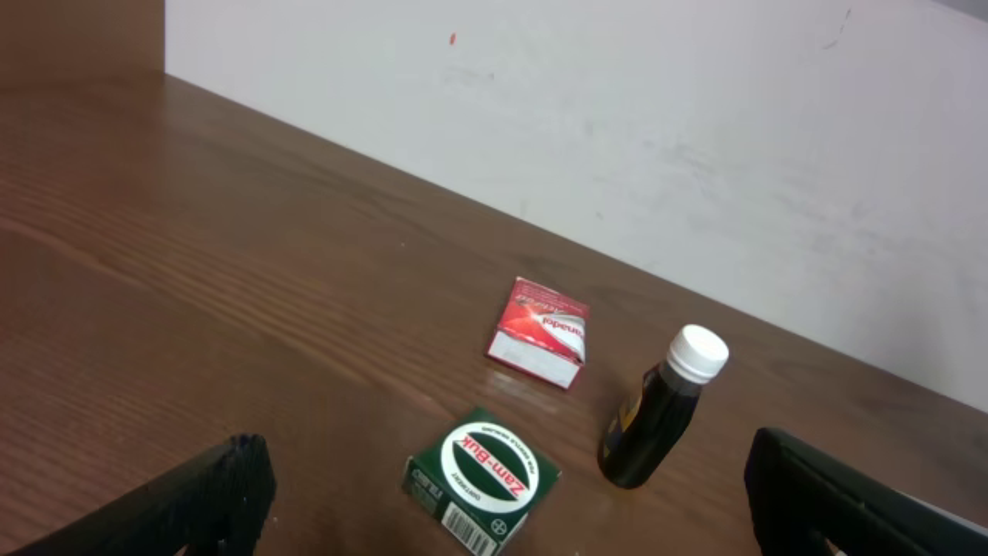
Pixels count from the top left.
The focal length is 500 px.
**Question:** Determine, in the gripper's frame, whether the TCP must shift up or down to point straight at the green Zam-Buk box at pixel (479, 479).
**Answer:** Down

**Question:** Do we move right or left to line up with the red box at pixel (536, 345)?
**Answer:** Right

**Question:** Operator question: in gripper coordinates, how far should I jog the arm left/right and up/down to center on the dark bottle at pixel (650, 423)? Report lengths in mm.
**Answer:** 91mm to the right; 136mm down

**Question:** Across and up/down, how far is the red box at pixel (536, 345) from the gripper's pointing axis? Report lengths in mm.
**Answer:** 27mm to the right; 132mm down

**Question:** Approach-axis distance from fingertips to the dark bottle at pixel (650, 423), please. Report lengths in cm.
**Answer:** About 15.9cm

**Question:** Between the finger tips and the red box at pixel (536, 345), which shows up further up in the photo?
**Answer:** The red box at pixel (536, 345)

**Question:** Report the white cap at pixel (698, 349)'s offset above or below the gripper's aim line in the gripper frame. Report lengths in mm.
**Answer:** 85mm down

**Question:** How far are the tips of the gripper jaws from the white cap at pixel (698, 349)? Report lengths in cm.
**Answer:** About 21.3cm

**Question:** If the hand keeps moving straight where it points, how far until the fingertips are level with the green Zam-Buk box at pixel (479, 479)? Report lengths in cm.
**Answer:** About 11.5cm

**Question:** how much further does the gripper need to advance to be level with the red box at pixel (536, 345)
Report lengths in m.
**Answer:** About 0.237m

